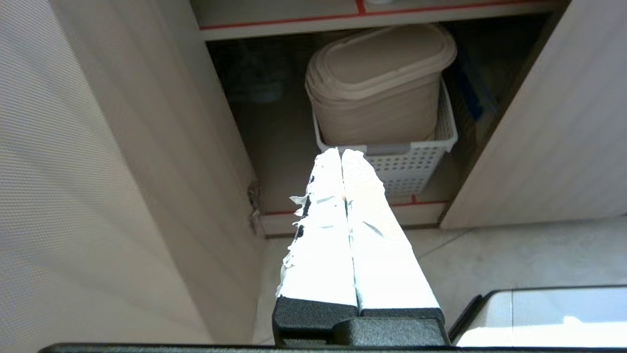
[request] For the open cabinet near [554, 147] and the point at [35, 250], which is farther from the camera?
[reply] The open cabinet near [554, 147].
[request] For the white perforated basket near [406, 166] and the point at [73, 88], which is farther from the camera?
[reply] The white perforated basket near [406, 166].
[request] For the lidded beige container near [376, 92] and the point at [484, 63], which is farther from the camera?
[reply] The point at [484, 63].
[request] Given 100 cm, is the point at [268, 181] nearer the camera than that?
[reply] Yep.
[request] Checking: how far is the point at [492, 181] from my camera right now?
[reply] Approx. 22.2 in.
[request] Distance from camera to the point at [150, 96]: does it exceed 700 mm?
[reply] Nope.
